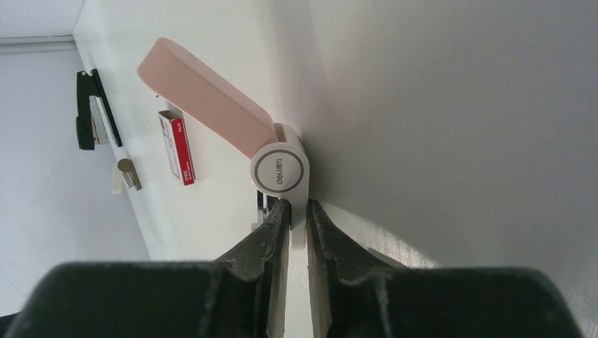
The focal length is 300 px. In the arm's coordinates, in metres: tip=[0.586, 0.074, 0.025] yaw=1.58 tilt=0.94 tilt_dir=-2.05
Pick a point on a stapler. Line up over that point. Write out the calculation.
Stapler: at (173, 72)
Spot straight below the gripper: (316, 195)
Gap right in the picture ≈ -0.026 m
Gap up in the picture ≈ 0.064 m
Picture right, in the arm's axes = (cos(yaw), sin(yaw)) = (cos(1.58), sin(1.58)) = (-0.009, 1.000)
Picture up, in the arm's axes = (-sin(yaw), cos(yaw)) = (-1.000, -0.009)
Move = gap right · picture right + gap up · picture up = -0.026 · (-0.009, 1.000) + 0.064 · (-1.000, -0.009) = (-0.064, -0.027) m
New position = tip + move = (0.586, 0.074) + (-0.064, -0.027) = (0.522, 0.047) m
Distance to move = √((-0.064)² + (-0.027)²) = 0.069 m
Lined up before the move (within 0.02 m)? 0.069 ≥ 0.02, so no
